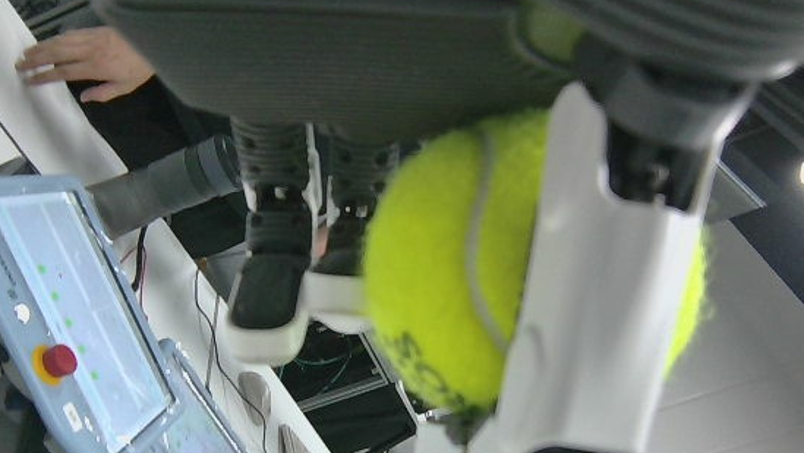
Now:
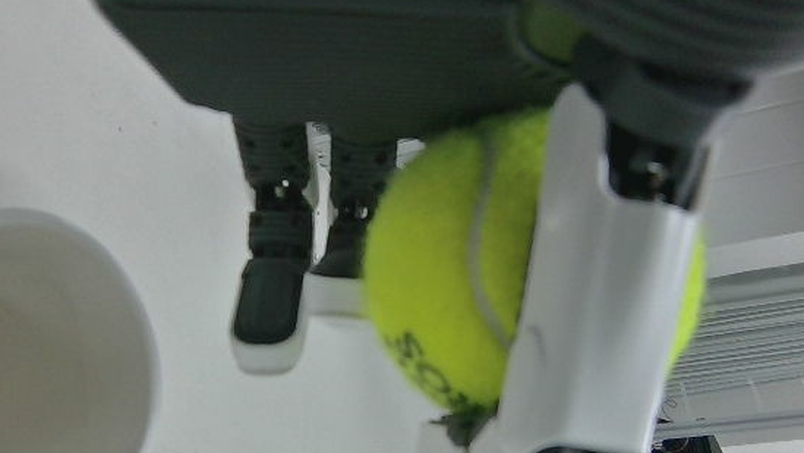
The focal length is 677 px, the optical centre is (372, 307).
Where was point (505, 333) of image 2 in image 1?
moved
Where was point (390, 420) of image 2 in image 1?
out of view
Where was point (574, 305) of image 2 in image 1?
moved
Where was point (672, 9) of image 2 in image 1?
on the gripper
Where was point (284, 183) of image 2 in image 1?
moved
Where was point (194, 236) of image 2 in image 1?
out of view
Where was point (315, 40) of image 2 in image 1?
on the gripper
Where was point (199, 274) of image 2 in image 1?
out of view
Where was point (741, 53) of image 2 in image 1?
on the gripper
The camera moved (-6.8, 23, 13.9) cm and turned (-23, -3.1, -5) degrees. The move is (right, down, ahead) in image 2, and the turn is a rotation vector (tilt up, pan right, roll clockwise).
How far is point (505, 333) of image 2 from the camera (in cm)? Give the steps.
Same point in image 1: it moved, so can't triangulate
Depth ≈ 10.3 cm
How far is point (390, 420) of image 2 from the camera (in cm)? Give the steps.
Same point in image 1: out of view, so can't triangulate
Depth ≈ 78.4 cm
